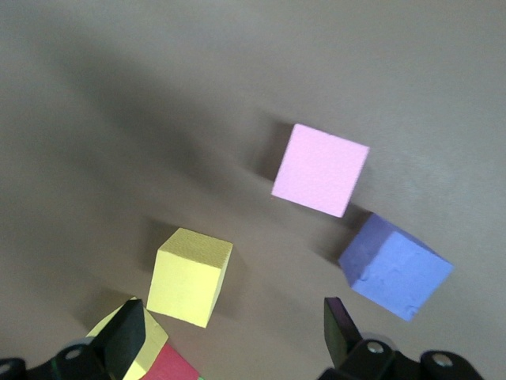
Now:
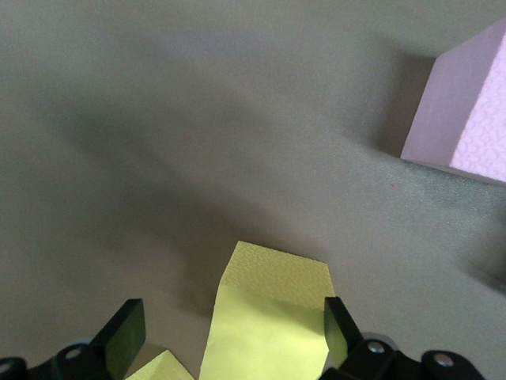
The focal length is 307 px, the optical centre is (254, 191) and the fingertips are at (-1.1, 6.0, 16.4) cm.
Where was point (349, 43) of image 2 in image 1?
[246, 111]
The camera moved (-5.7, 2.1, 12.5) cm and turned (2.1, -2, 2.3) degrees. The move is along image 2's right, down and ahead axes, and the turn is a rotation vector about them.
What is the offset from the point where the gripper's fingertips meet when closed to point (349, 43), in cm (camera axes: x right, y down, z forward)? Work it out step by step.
In image 1: (246, 111)
Lens distortion: small
Corrected for the turn = (246, 111) rotated by (-2.1, 2, -2.3) degrees = (254, 123)
Disparity in x = 254 - 349 = -95 px
Pixels from centre = 254 - 254 = 0 px
Depth = (focal length · move right - pixels from centre · move ahead) / disparity = (307 · (-5.7) - 0 · 12.5) / (-95) = (-1749.9 - 0) / (-95) = -1749.9 / (-95) = 18.4 cm
Right of the camera = (x - centre x) · depth / focal length = (349 - 254) · 18.4 / 307 = 5.7 cm
Down from the camera = (y - centre y) · depth / focal length = (43 - 191) · 18.4 / 307 = -8.9 cm
Offset = (right, down, depth) - fingertips = (5.7, -8.9, 18.4) - (-1.1, 6.0, 16.4) = (6.8, -14.9, 2.0) cm
Between the fingers? no
